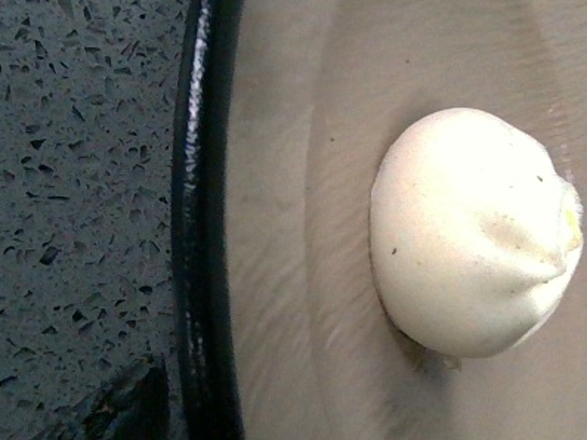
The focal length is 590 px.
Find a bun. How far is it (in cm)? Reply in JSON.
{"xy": [475, 228], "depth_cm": 11.2}
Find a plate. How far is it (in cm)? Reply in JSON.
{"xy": [297, 250], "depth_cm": 8.2}
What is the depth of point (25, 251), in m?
0.091
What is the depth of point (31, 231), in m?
0.092
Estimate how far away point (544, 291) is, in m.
0.120
